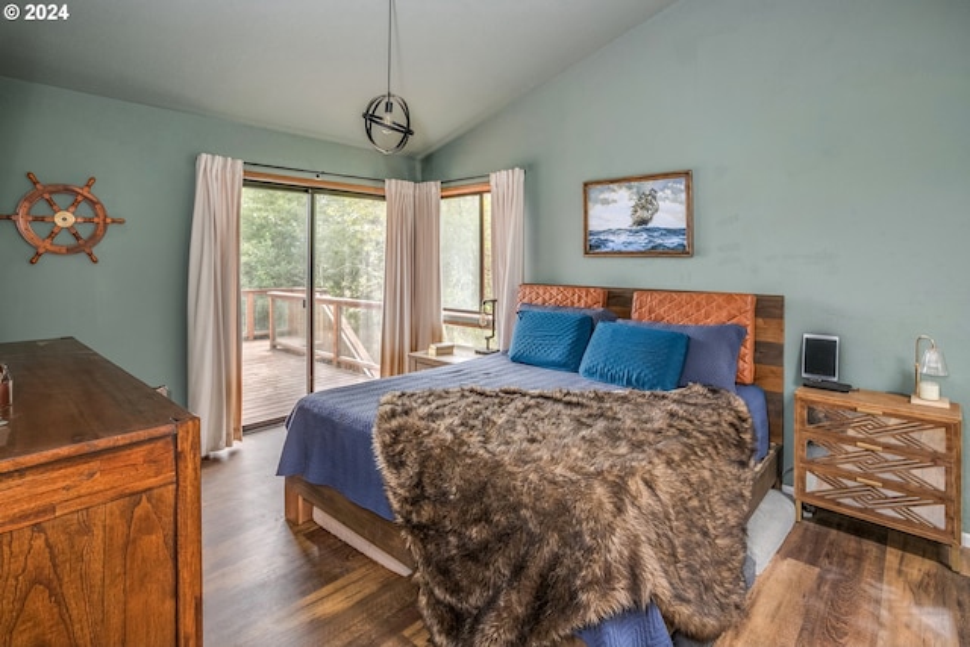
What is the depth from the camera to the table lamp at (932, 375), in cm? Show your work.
Edges: (931, 337), (926, 405)
Physical span across the line of sight ≈ 32.5 cm
Apparent span = sqrt((931 - 926)^2 + (405 - 337)^2) = 68 px
Focal length ≈ 520 px
Depth = focal length * physical span / apparent span = 520 * 32.5 / 68 = 248.5 cm
